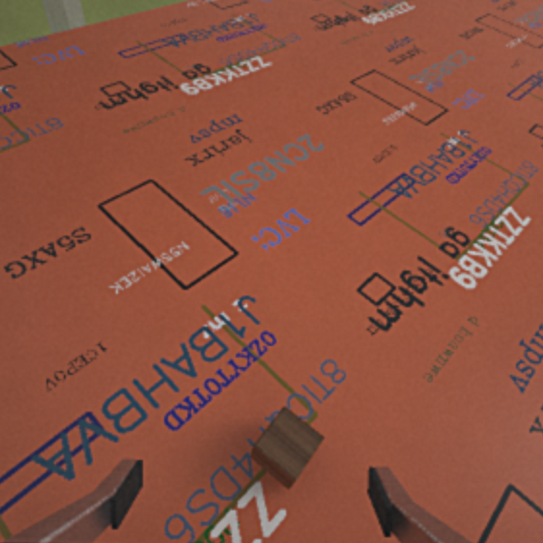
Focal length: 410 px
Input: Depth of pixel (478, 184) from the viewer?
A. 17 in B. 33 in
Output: A.
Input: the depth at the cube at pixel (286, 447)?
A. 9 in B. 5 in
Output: A.
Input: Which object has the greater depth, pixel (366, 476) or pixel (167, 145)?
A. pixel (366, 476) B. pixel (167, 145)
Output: B.
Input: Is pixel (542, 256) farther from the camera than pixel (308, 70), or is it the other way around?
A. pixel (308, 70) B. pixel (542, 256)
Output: A.
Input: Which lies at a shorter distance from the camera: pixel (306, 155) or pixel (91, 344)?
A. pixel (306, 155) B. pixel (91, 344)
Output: B.
